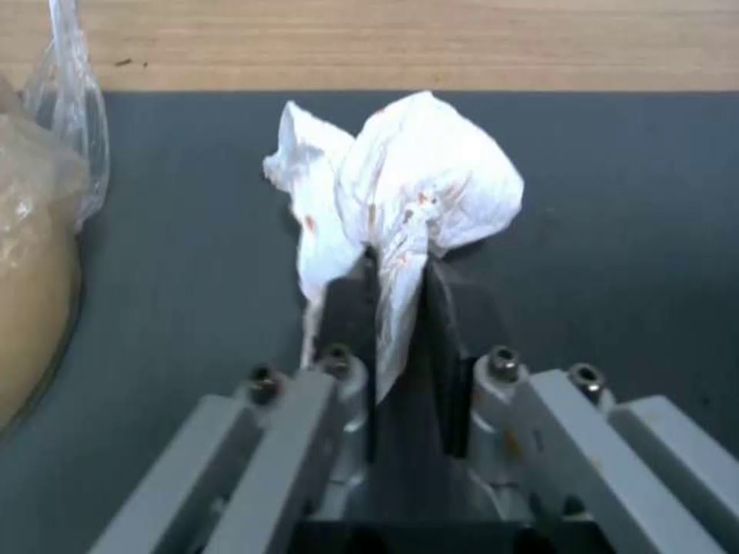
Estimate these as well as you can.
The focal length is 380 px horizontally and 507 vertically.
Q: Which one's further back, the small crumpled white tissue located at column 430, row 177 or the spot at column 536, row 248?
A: the spot at column 536, row 248
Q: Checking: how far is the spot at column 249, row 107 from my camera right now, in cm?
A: 17 cm
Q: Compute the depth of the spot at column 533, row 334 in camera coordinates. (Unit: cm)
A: 13 cm
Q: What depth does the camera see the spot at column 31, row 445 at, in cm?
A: 10 cm
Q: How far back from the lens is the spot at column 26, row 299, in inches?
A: 4 in
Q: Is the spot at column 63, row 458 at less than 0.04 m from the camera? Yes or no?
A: no
